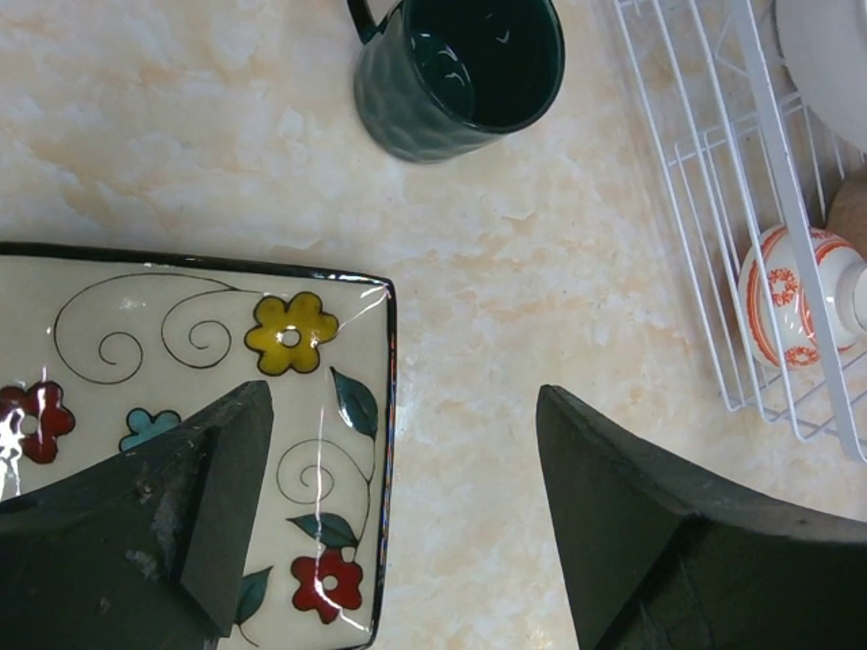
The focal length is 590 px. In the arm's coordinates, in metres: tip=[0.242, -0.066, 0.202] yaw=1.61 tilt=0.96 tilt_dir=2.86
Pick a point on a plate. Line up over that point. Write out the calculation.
Plate: at (96, 339)
Spot straight below the gripper: (260, 368)
Offset right in the image ≈ -0.080 m
Offset up in the image ≈ 0.016 m
Image right, in the arm's axes = (cos(yaw), sin(yaw)) = (cos(1.61), sin(1.61)) = (-0.039, 0.999)
Image up, in the arm's axes = (-sin(yaw), cos(yaw)) = (-0.999, -0.039)
Move = offset right × image right + offset up × image up = -0.080 × (-0.039, 0.999) + 0.016 × (-0.999, -0.039) = (-0.013, -0.081) m
Goal = tip + move = (0.242, -0.066) + (-0.013, -0.081) = (0.229, -0.147) m
Length of the move = √((-0.013)² + (-0.081)²) = 0.082 m
Already lined up (within 0.02 m)? 0.082 ≥ 0.02, so no
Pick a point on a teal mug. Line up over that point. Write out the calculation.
Teal mug: at (463, 57)
Spot straight below the gripper: (260, 368)
Offset right in the image ≈ 0.115 m
Offset up in the image ≈ 0.186 m
Image right, in the arm's axes = (cos(yaw), sin(yaw)) = (cos(1.61), sin(1.61)) = (-0.039, 0.999)
Image up, in the arm's axes = (-sin(yaw), cos(yaw)) = (-0.999, -0.039)
Move = offset right × image right + offset up × image up = 0.115 × (-0.039, 0.999) + 0.186 × (-0.999, -0.039) = (-0.190, 0.108) m
Goal = tip + move = (0.242, -0.066) + (-0.190, 0.108) = (0.052, 0.042) m
Length of the move = √((-0.190)² + 0.108²) = 0.219 m
Already lined up (within 0.02 m)? 0.219 ≥ 0.02, so no
